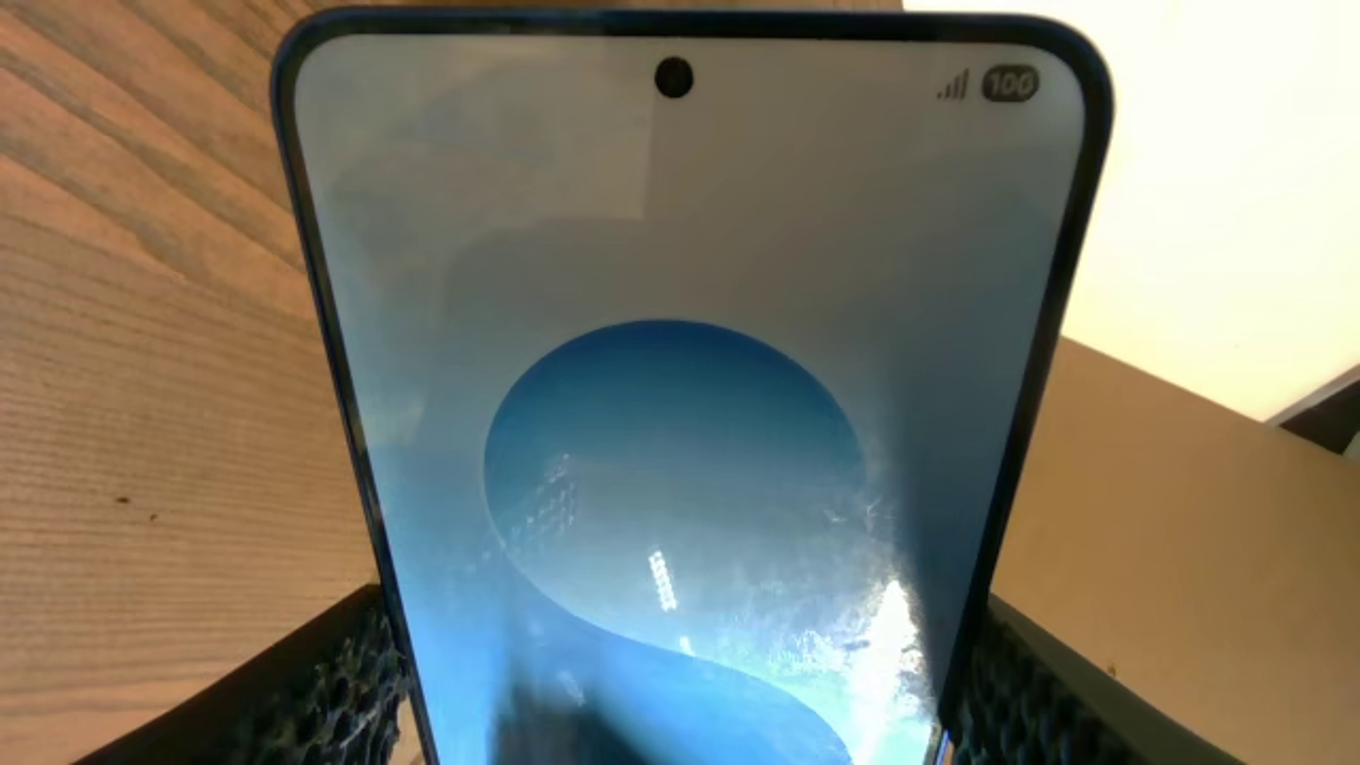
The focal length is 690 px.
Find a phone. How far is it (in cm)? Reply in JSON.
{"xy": [691, 232], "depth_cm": 6.5}
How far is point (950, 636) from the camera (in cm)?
8.3
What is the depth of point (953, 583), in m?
0.080
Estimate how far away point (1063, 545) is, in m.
0.715
